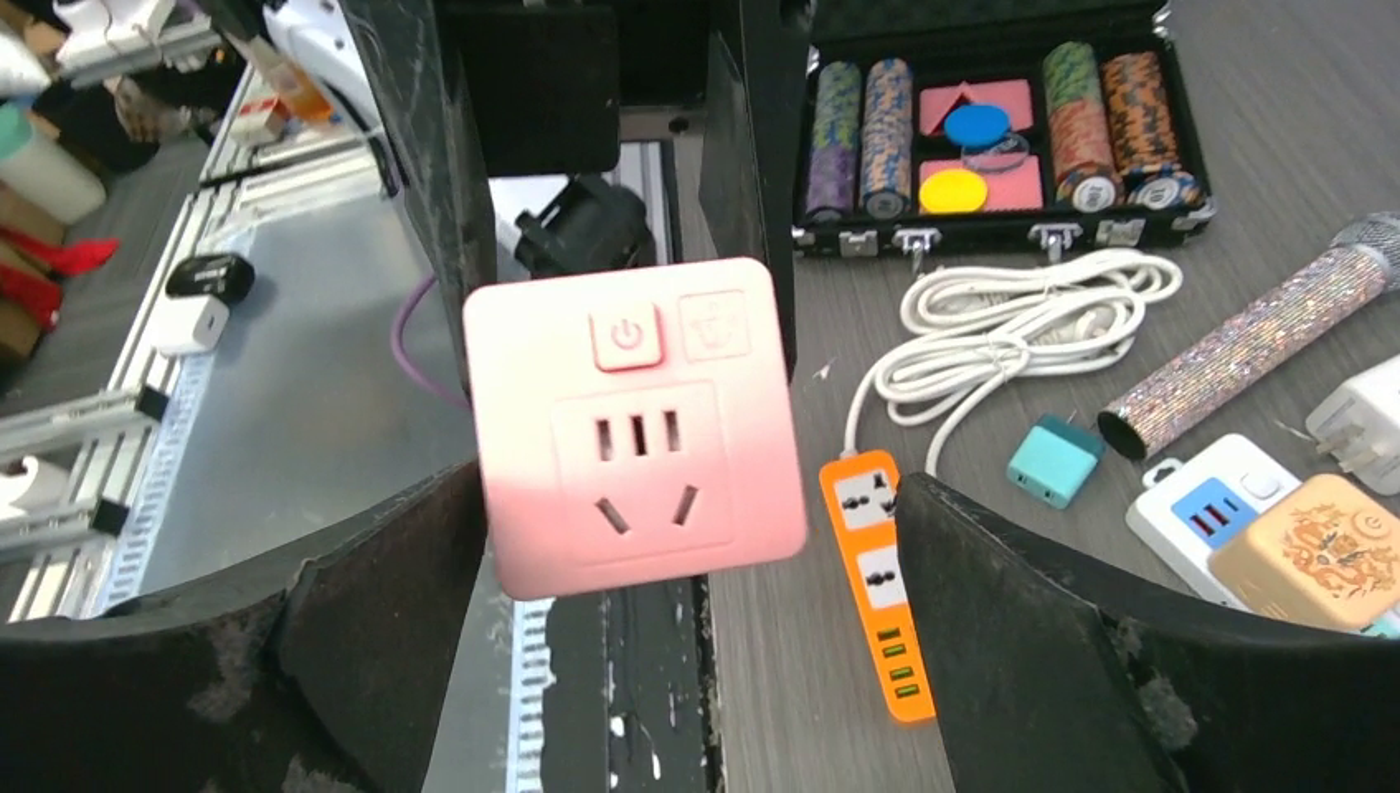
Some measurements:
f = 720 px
the pink plug span across: 2.3 inches
the pink plug compared to the white power strip @ <1212, 491>, nearer: the pink plug
